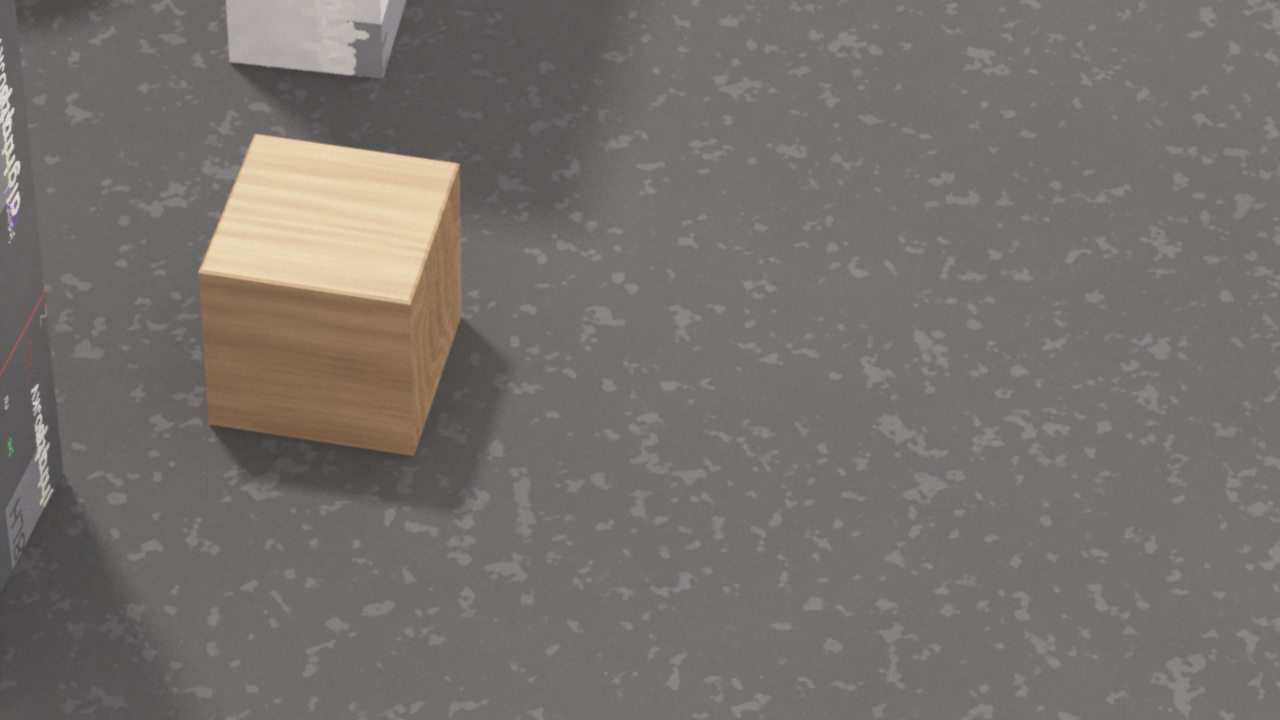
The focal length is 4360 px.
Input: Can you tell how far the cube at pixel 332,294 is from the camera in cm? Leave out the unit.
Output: 90.5
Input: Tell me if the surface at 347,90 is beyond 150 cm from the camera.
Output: no
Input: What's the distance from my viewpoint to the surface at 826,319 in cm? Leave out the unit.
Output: 96.7
